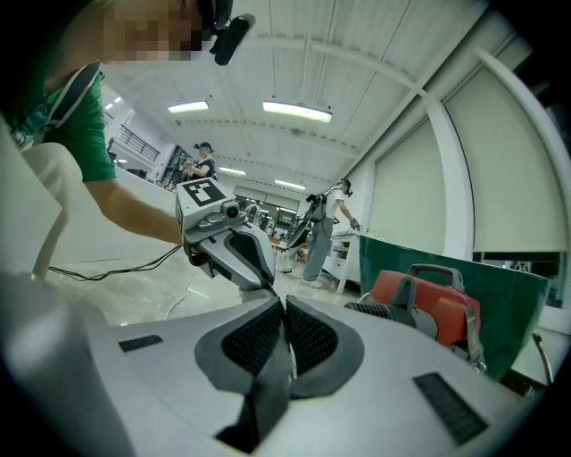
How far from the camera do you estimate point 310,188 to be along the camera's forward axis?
4709 millimetres

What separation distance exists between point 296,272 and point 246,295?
80.36 inches

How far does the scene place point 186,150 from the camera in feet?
14.143

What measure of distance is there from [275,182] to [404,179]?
162.63 inches

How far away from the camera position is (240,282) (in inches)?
5.66

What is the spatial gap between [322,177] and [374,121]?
2.671 m

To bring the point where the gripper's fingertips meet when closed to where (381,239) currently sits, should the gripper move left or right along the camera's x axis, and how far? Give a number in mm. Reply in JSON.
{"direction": "right", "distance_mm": 1268}

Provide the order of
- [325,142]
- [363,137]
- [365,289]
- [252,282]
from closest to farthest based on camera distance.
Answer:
1. [252,282]
2. [365,289]
3. [363,137]
4. [325,142]

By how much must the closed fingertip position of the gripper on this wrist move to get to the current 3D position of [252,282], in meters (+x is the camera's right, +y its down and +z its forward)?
(-0.028, 0.002, 0.031)

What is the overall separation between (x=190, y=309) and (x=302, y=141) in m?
3.354

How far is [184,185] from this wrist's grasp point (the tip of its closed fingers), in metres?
0.205

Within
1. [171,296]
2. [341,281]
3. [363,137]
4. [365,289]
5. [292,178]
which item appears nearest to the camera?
[171,296]

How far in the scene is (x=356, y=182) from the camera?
113.83 inches

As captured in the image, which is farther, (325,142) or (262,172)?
(262,172)

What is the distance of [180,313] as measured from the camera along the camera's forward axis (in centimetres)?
45.1

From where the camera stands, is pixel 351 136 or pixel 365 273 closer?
pixel 365 273

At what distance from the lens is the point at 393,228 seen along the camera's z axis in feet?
5.390

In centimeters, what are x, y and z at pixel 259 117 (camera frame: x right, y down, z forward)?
(-55.7, -253.3, 243.8)

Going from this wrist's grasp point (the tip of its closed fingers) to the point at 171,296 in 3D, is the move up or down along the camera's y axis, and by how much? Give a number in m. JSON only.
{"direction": "down", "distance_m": 0.282}

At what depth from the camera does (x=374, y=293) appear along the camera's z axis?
0.779ft

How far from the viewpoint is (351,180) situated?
3.213m

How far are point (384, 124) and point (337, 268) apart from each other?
248.6cm

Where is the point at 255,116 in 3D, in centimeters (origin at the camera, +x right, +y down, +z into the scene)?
(-63.8, -256.2, 242.9)

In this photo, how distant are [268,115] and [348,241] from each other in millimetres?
2938

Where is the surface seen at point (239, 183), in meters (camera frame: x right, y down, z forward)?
(-1.791, -1.921, 5.074)

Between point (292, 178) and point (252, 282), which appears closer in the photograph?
point (252, 282)

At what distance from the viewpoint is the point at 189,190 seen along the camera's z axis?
0.571 feet
